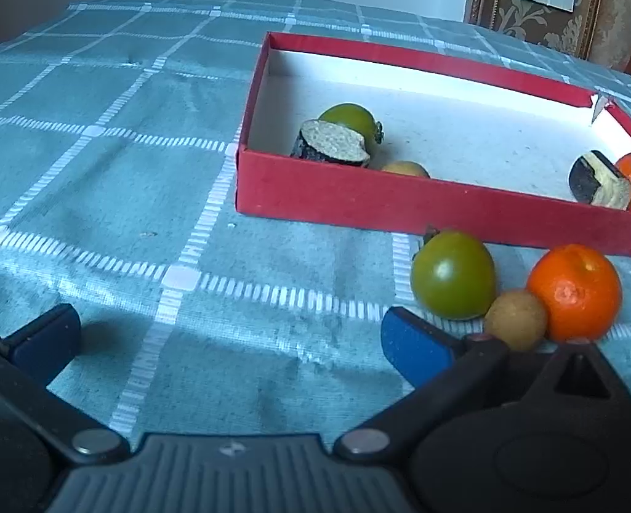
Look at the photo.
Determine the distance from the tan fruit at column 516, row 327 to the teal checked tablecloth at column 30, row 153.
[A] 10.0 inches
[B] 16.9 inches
A
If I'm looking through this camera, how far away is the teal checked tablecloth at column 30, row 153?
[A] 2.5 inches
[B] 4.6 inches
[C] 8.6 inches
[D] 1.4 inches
C
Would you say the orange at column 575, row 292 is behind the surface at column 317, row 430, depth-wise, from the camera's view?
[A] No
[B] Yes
B
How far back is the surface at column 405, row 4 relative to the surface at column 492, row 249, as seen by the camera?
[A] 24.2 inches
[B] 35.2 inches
A
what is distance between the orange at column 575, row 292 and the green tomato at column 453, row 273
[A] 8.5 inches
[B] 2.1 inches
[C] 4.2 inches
B
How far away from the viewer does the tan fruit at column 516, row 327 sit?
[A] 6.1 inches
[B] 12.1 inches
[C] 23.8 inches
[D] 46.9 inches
A
